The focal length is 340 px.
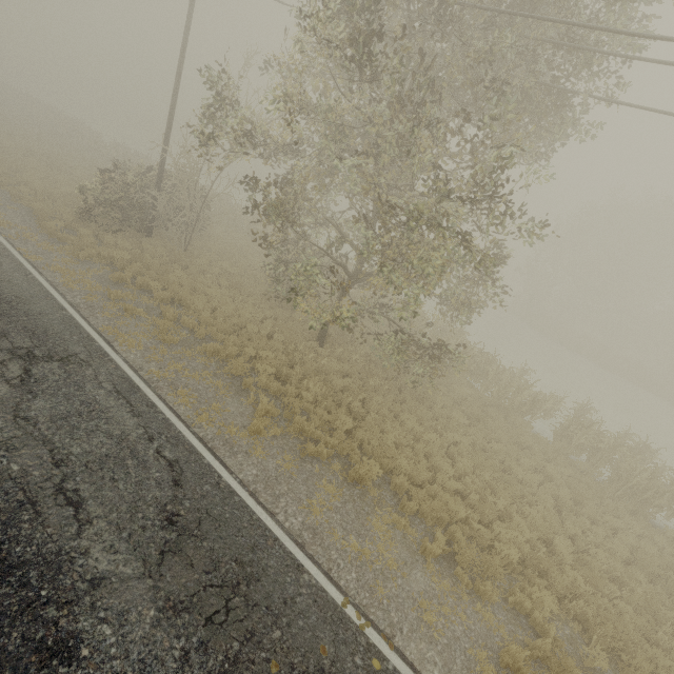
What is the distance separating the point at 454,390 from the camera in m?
15.2

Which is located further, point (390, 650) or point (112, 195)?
point (112, 195)

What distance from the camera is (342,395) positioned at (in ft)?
39.8

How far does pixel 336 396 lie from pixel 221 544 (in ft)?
21.0

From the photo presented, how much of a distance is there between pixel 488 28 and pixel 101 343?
517 inches

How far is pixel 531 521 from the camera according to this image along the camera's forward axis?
985cm

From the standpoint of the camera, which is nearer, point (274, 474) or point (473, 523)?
point (274, 474)

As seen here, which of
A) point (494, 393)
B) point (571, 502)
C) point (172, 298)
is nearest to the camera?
point (571, 502)

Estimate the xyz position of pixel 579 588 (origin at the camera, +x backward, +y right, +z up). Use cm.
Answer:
(-812, 585, -605)

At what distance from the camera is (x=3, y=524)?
16.9 feet

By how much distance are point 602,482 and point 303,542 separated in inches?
537

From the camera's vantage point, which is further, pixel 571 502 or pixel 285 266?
pixel 285 266

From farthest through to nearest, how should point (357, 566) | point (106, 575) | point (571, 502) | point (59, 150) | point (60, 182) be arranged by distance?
point (59, 150), point (60, 182), point (571, 502), point (357, 566), point (106, 575)

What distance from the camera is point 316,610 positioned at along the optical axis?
19.0 feet

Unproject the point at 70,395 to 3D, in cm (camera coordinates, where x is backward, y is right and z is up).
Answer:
(-764, -605, -132)

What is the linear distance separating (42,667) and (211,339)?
29.5ft

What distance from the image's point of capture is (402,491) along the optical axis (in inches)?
351

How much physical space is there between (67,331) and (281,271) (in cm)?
838

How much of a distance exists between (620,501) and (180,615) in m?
14.4

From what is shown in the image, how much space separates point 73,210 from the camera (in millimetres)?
16438

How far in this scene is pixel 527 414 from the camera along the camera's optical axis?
15469 millimetres

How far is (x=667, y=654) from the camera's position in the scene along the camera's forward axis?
24.0ft
